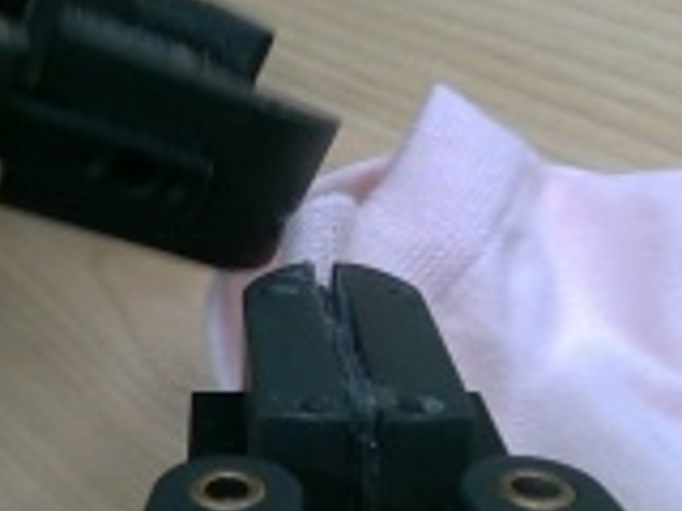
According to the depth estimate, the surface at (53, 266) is 16.8 centimeters from the camera.
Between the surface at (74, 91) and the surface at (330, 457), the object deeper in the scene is the surface at (74, 91).
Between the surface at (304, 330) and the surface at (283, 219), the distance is 2.4 centimeters.
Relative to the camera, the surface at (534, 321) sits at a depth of 12.4 centimeters.
